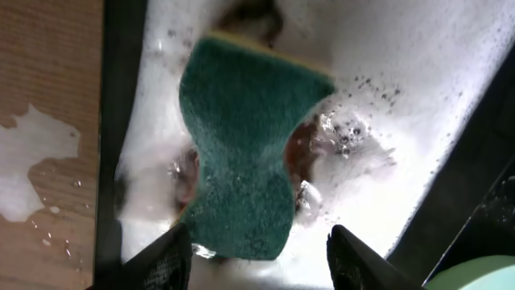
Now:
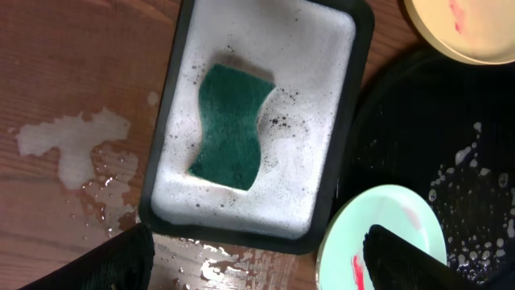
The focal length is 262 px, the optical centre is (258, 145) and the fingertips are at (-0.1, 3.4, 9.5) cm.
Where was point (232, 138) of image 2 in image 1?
[244, 191]
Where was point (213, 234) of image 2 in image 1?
out of view
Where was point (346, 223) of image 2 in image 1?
out of view
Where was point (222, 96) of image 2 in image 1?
[222, 110]
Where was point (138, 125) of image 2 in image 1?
[93, 136]
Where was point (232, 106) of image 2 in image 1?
[241, 134]
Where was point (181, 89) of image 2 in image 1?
[150, 85]
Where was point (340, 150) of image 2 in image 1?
[461, 197]
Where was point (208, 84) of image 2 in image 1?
[193, 84]
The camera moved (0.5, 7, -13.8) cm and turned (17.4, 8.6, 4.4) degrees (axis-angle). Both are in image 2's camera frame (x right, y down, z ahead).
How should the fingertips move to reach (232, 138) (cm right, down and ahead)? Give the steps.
In image 1: (244, 191)
Lens distortion: small
Without the rotation = (244, 191) rotated by (-17.4, -8.6, -4.4) degrees = (207, 285)
Parallax in y = 285 - 138 = 147 px
Pixels from centre = 285 - 145 = 140 px
Depth = (focal length * move down - pixels from centre * move ahead) / parallax = (262 * 7 - 140 * (-13.8)) / 147 = (1834 - (-1932)) / 147 = 3766 / 147 = 25.6 cm
Right of the camera = (x - centre x) * depth / focal length = (232 - 258) * 25.6 / 262 = -2.5 cm
Down from the camera = (y - centre y) * depth / focal length = (138 - 145) * 25.6 / 262 = -0.7 cm
From the fingertips = (right, down, depth) - fingertips = (-2.5, -0.7, 25.6) - (-0.1, 3.4, 9.5) = (-2.4, -4.1, 16.1) cm
Would closing now pinch that exact spot? no
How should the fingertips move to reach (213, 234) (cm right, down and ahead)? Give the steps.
In image 1: out of view, so can't triangulate
Depth by eye ≈ 27.4 cm
Right of the camera = (x - centre x) * depth / focal length = (213 - 258) * 27.4 / 262 = -4.7 cm
Down from the camera = (y - centre y) * depth / focal length = (234 - 145) * 27.4 / 262 = 9.3 cm
From the fingertips = (right, down, depth) - fingertips = (-4.7, 9.3, 27.4) - (-0.1, 3.4, 9.5) = (-4.6, 5.9, 17.9) cm
Would closing now pinch that exact spot? no
